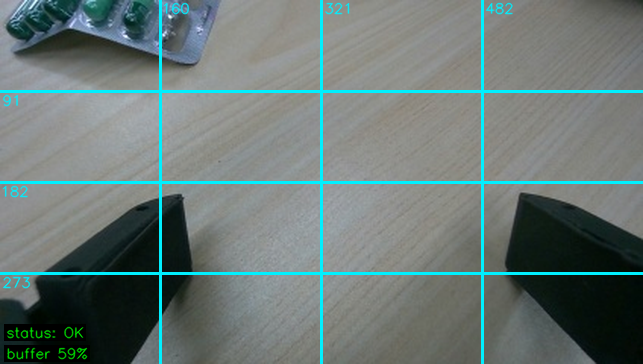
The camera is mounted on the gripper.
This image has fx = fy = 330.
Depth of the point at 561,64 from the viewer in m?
0.137

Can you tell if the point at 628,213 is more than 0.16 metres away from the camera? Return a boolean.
False

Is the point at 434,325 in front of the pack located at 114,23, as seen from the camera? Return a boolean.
True

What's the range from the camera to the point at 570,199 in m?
0.108

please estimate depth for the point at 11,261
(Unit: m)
0.098

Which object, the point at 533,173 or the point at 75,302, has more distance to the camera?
point at 533,173

